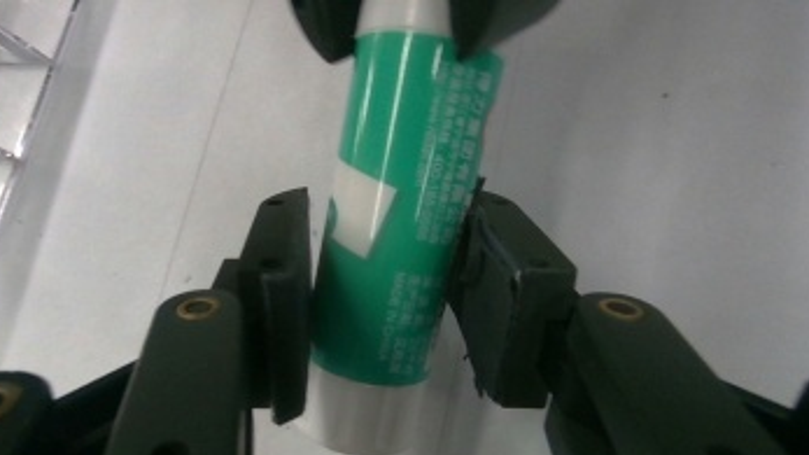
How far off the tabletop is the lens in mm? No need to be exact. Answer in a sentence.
The camera is at 122 millimetres.
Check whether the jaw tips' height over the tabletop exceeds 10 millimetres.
Yes.
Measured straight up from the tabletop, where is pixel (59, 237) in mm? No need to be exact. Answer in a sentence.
It's 0 millimetres up.
